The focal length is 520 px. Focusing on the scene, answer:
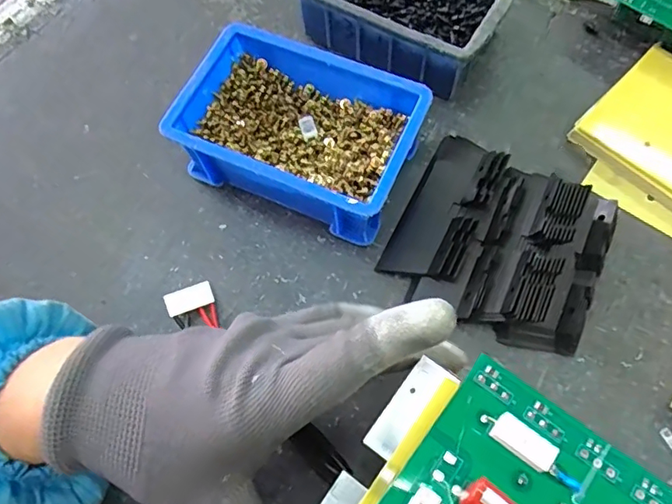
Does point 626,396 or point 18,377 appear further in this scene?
point 626,396

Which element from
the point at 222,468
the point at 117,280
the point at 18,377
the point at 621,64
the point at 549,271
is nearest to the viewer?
the point at 222,468

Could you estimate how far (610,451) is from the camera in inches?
7.97

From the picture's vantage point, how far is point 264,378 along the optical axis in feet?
0.668

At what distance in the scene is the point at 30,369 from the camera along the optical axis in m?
0.231

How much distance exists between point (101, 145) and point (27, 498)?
25.2cm

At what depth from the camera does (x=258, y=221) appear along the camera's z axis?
36.0 centimetres

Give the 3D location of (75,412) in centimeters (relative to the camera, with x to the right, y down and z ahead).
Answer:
(-10.2, 6.3, 20.5)

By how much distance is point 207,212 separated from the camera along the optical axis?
1.196 ft

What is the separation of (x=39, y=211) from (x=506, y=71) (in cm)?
36.2

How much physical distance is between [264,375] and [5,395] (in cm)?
11.1

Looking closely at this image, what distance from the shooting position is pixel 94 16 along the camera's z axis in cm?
44.2

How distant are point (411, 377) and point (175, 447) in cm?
10.0

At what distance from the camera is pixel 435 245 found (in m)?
0.337

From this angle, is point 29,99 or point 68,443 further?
point 29,99

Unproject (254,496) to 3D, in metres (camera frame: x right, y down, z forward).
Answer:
(-0.032, 0.097, 0.208)

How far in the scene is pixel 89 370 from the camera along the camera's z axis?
8.39 inches

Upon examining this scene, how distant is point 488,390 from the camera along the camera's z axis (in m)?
0.213

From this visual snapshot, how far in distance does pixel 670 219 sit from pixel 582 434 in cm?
21.5

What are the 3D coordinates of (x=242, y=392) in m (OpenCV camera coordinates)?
(-0.036, 0.054, 0.201)

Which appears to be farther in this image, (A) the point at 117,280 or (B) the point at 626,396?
(A) the point at 117,280

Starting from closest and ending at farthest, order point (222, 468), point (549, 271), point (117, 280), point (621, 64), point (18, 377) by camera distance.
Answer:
point (222, 468) → point (18, 377) → point (549, 271) → point (117, 280) → point (621, 64)

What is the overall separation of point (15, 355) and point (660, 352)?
13.82 inches
